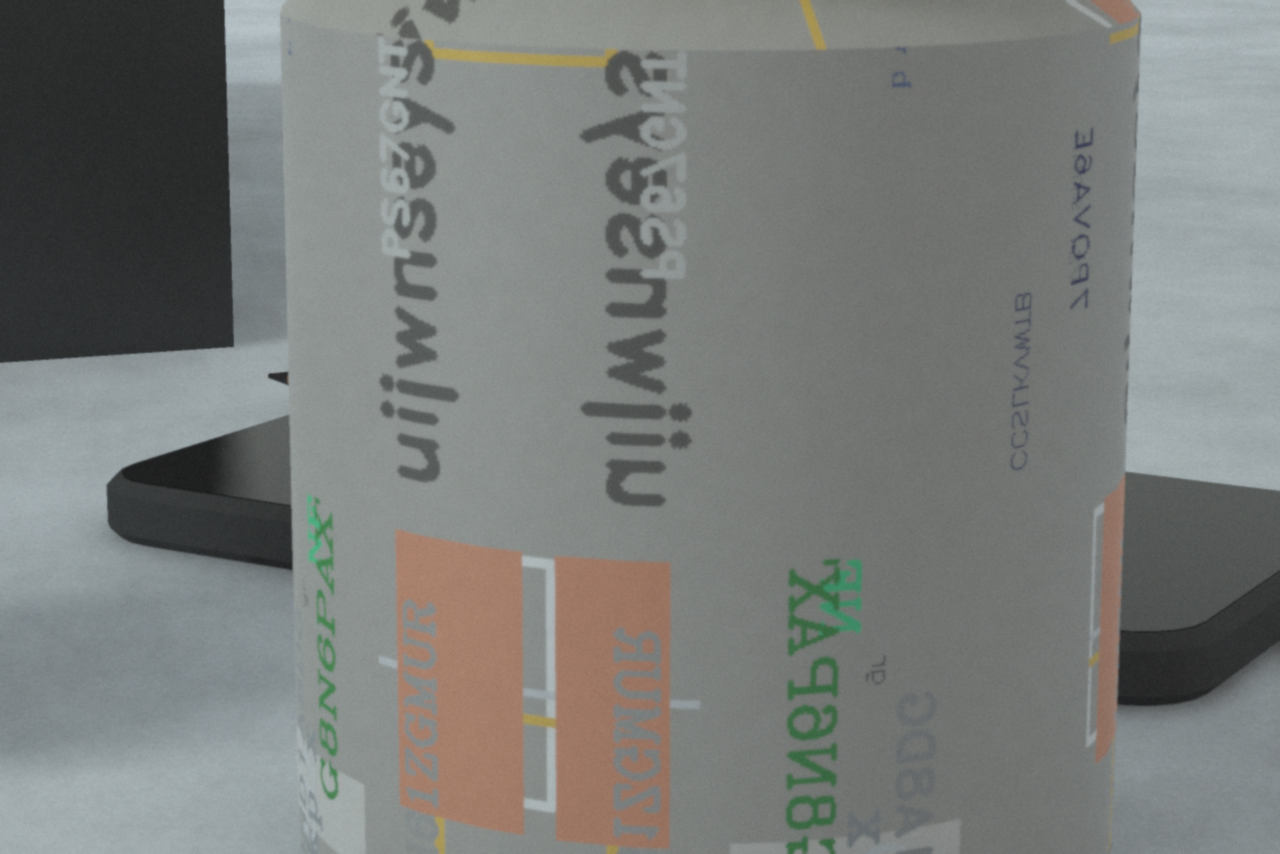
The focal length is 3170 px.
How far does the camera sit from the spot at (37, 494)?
approx. 43.2 centimetres
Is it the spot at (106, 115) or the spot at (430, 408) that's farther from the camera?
the spot at (106, 115)
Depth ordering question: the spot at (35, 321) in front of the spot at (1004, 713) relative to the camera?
no
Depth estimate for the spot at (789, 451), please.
approx. 24.2 centimetres
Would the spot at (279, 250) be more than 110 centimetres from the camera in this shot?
no
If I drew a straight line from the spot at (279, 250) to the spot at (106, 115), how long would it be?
approx. 11.3 centimetres
